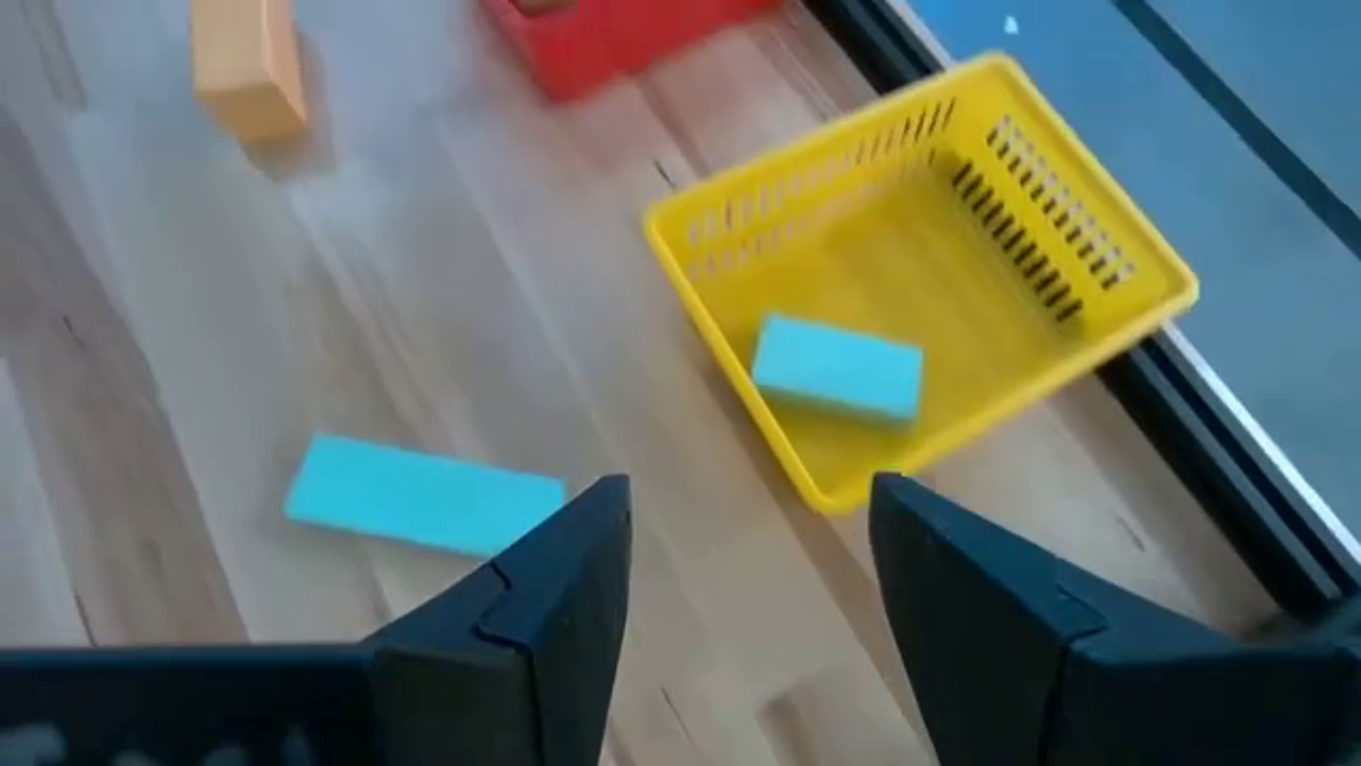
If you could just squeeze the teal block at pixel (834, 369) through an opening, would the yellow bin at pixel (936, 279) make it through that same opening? no
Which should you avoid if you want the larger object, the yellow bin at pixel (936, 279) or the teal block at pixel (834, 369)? the teal block
